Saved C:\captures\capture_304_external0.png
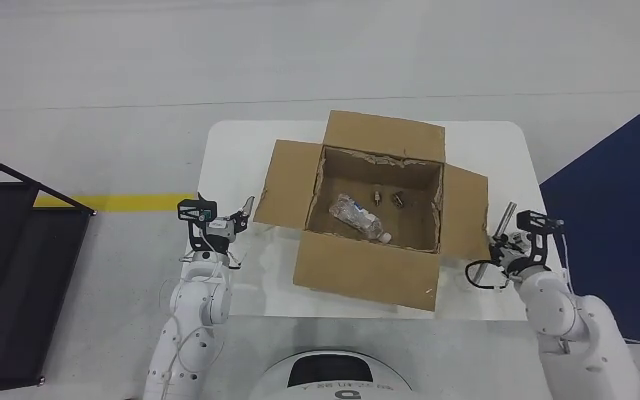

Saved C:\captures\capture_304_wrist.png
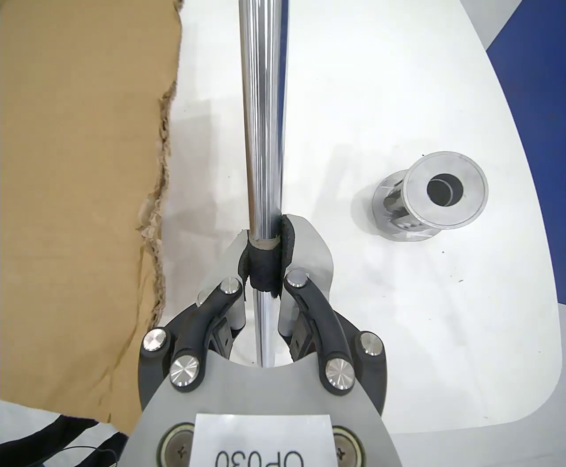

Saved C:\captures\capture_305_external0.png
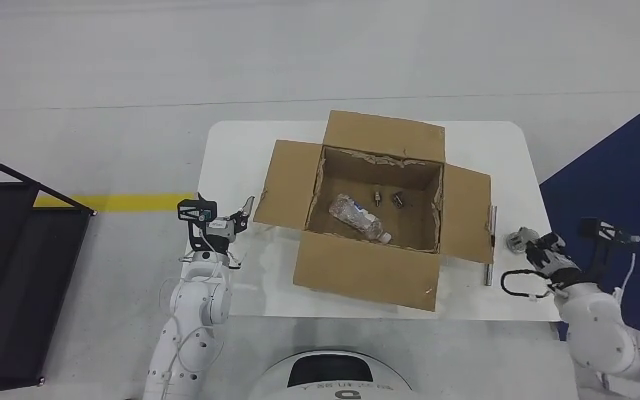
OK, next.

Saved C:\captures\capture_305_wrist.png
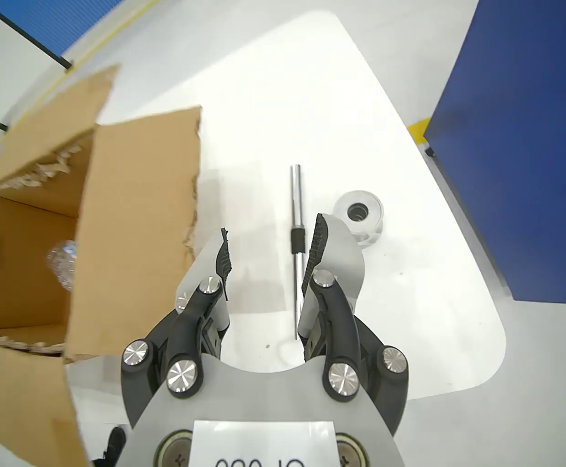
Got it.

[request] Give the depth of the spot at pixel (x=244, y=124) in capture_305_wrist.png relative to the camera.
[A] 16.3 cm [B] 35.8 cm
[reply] B
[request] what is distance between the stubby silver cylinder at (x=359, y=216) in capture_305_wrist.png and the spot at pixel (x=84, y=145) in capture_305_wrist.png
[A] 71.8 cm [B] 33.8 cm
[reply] B
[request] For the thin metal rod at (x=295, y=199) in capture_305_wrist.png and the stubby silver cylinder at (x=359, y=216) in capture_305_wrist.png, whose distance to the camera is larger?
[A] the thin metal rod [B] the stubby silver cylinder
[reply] A
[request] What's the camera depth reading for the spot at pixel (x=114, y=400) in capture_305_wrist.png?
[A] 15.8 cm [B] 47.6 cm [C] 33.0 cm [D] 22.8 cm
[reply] C
